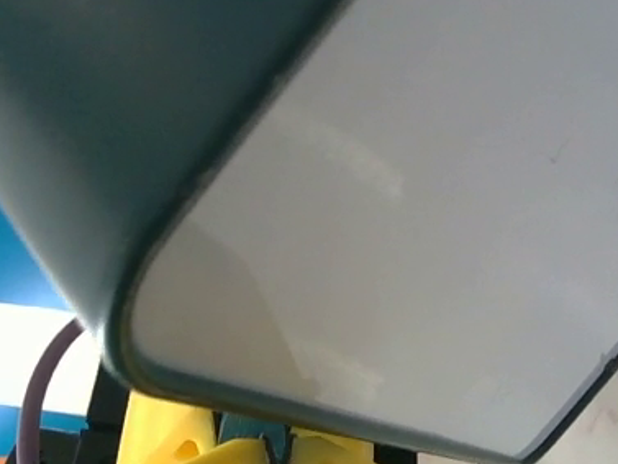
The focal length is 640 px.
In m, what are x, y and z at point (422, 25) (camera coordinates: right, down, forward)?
(0.009, -0.017, 0.052)

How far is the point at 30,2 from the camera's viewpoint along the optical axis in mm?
60

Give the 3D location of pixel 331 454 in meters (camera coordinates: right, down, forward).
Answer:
(0.003, 0.029, 0.083)

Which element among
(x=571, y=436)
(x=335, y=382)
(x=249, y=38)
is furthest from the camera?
(x=571, y=436)

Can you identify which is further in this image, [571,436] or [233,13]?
[571,436]

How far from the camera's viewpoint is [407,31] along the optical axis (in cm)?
5.1

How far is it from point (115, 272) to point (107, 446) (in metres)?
0.153

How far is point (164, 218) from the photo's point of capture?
0.047m

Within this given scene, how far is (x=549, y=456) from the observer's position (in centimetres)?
52.3

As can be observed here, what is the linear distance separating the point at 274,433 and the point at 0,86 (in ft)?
0.185

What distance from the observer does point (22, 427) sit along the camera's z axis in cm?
22.6

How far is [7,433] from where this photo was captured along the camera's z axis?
73.4 cm

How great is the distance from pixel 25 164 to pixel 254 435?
0.056m

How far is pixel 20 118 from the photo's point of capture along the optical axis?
0.058m

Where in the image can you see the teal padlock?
(245,433)

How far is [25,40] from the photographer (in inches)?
2.31

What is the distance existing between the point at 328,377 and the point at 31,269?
27.25 inches
